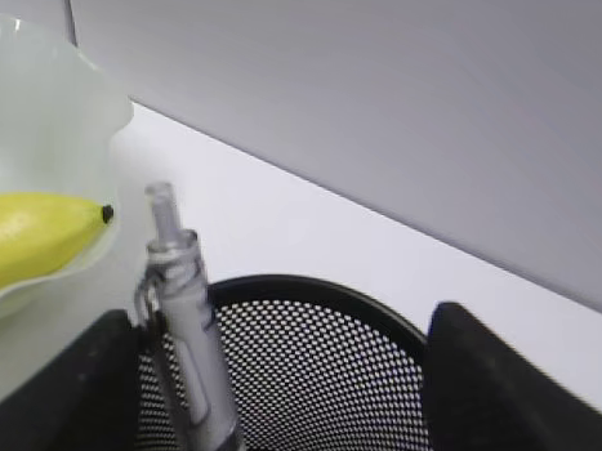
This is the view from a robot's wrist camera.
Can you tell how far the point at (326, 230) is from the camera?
Around 0.289 m

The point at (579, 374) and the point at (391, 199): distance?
Around 0.107 m

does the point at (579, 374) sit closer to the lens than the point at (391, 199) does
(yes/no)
Yes

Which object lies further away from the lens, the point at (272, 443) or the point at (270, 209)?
The point at (270, 209)

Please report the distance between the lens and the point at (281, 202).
Around 0.299 m

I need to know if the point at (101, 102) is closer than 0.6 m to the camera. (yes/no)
Yes

